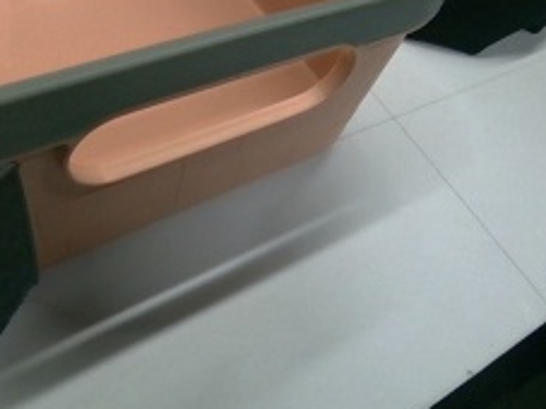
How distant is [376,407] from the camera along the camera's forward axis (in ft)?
0.556

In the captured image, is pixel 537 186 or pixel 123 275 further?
pixel 537 186

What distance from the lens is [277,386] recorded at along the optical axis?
0.166 metres

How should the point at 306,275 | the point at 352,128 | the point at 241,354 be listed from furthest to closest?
the point at 352,128
the point at 306,275
the point at 241,354

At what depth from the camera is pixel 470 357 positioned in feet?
0.615

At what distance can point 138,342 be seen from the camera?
16.3 centimetres

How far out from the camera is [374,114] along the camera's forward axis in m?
0.244

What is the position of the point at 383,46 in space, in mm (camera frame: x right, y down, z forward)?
(33, -48, 161)

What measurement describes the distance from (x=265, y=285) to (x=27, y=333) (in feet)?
0.259

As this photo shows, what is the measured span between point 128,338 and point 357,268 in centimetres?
8.7

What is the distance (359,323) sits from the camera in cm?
18.5

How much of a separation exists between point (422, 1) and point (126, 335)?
0.434 feet

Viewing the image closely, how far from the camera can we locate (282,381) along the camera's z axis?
0.167 m

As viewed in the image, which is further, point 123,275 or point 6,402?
point 123,275

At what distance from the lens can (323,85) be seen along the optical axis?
16.4cm

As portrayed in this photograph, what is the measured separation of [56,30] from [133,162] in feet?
0.396

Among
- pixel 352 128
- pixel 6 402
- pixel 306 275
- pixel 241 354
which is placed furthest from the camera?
pixel 352 128

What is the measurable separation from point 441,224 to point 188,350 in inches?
4.58

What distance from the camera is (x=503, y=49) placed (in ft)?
0.966

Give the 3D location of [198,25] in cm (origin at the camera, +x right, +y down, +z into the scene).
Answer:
(-3.5, -8.3, 24.7)

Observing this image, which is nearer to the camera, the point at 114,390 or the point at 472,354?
the point at 114,390

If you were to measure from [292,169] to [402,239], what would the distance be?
5.3cm

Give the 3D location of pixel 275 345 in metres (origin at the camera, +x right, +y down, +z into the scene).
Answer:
(0.001, 0.047, 0.173)
